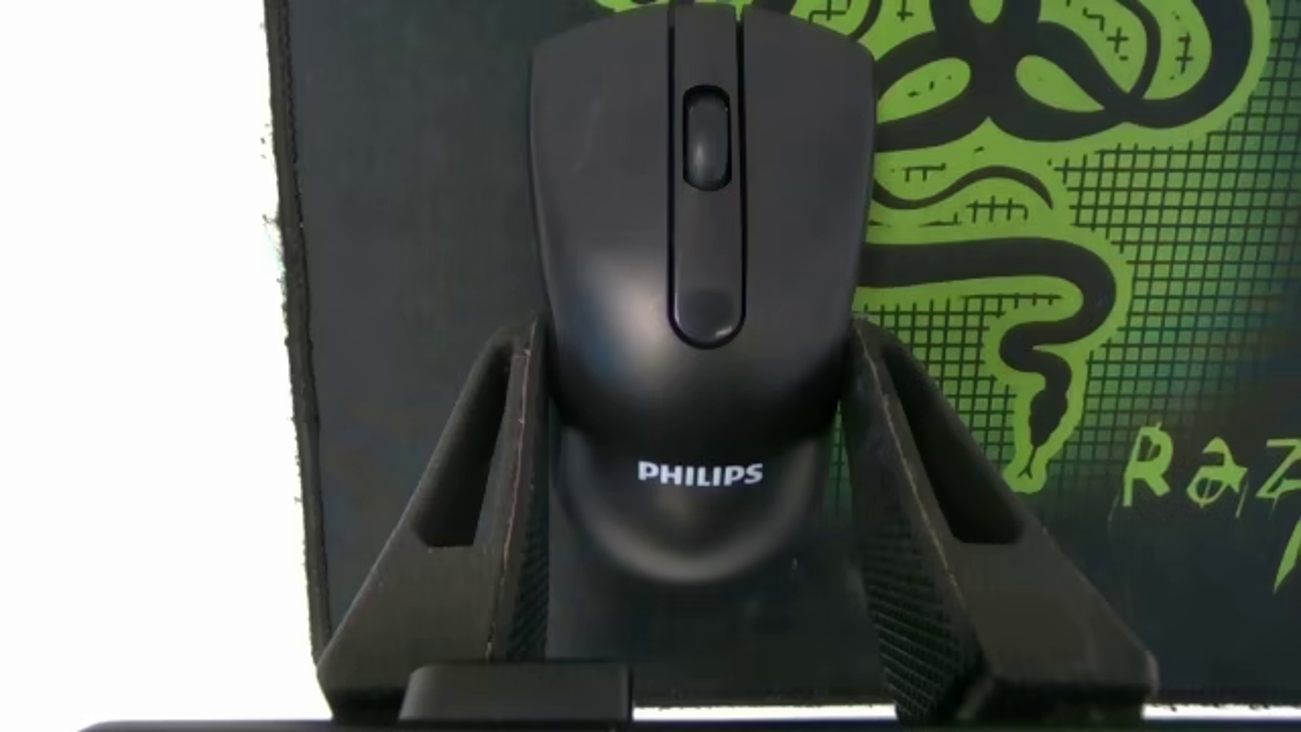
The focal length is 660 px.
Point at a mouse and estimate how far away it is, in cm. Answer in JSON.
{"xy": [702, 104], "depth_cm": 10.1}
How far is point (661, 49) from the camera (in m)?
0.101
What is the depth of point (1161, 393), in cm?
14.2
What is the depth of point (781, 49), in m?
0.104
